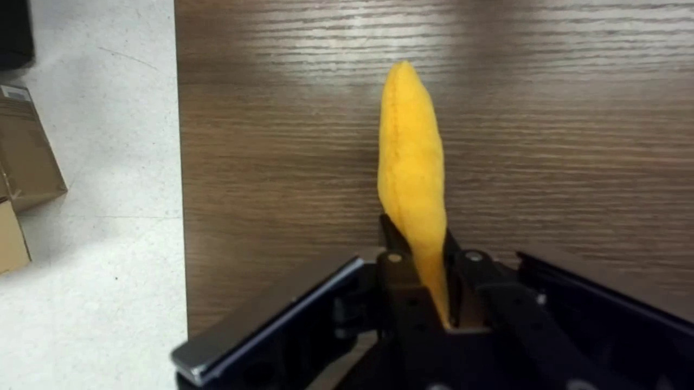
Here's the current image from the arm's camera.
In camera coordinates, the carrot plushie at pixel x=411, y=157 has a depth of 5.9 inches.
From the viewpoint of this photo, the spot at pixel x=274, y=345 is 3.5 inches away.
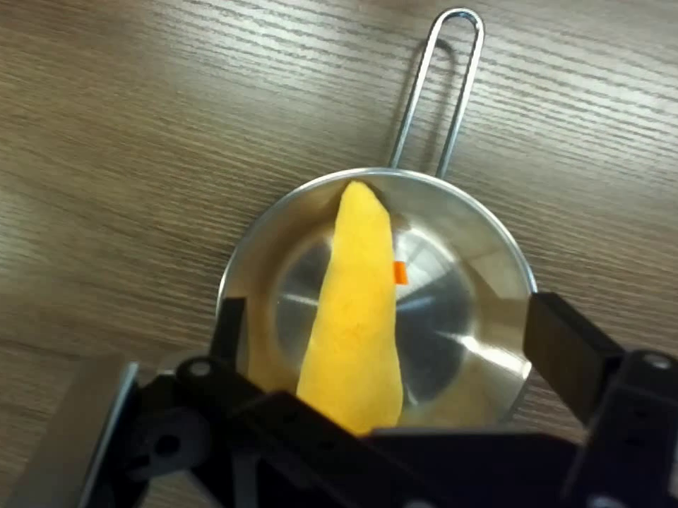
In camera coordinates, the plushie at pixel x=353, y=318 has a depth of 7.5 inches.
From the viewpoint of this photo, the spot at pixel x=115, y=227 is 9.8 inches away.
